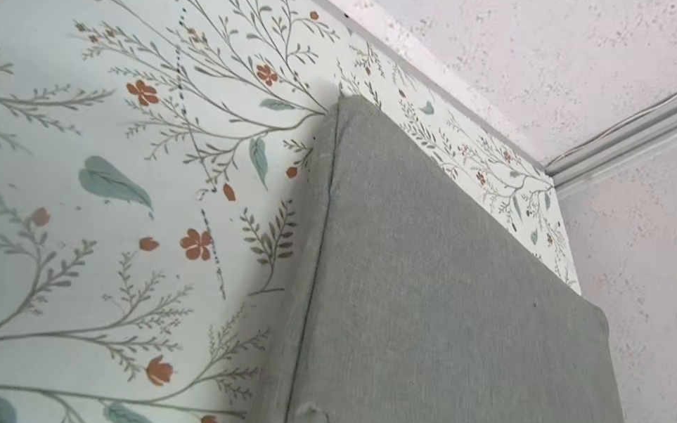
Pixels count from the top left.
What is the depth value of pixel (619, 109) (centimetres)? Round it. 57
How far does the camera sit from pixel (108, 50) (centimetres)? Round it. 26
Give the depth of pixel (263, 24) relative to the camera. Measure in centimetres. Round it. 35
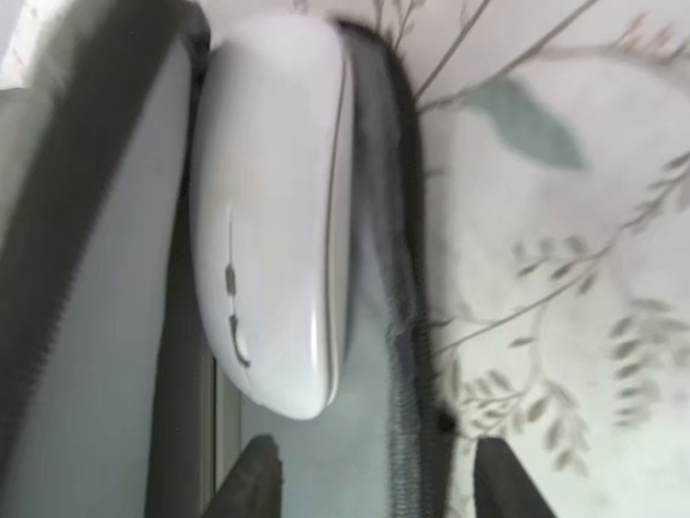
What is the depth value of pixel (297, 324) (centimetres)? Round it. 14
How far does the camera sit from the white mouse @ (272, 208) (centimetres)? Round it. 14
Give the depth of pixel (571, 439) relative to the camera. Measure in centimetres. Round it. 13
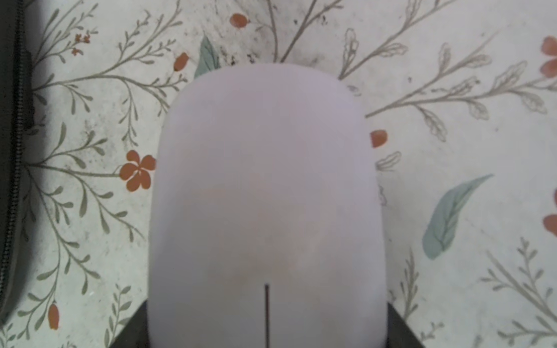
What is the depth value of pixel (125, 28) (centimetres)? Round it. 15
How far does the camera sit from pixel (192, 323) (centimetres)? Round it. 7
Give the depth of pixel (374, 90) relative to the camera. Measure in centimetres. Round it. 12
